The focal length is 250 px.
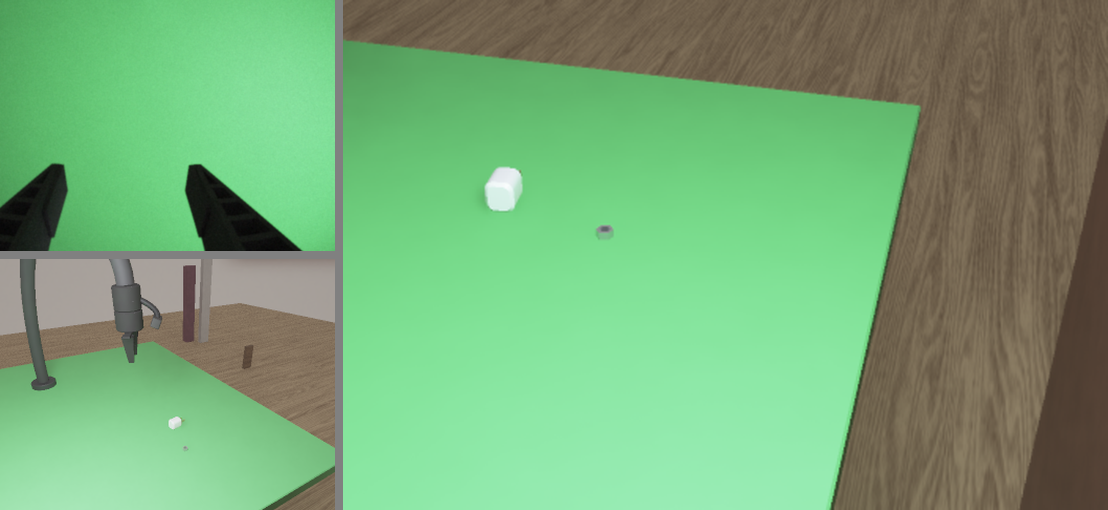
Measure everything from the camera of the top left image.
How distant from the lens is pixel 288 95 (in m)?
0.33

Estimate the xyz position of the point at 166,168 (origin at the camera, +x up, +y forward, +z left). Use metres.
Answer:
(-0.061, 0.352, 0.001)

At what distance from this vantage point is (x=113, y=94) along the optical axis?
0.983 feet

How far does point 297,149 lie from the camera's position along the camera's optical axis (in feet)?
1.22

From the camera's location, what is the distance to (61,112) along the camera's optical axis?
0.983 feet

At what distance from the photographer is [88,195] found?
0.35 metres

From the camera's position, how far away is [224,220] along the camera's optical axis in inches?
2.63

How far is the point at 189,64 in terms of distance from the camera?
29.7 centimetres

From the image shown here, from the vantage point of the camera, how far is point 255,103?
0.33 metres

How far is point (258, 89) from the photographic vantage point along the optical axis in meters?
0.32
